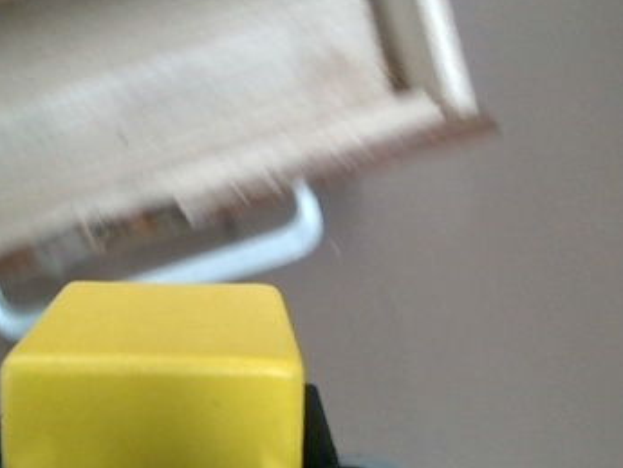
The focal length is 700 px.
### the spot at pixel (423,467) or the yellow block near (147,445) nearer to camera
the yellow block near (147,445)

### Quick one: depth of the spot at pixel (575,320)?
approx. 55.0 cm

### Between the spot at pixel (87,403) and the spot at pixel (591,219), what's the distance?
approx. 49.3 cm

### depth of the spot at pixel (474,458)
approx. 54.8 cm

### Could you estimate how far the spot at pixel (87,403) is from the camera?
approx. 11.3 cm

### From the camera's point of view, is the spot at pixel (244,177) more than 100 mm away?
yep

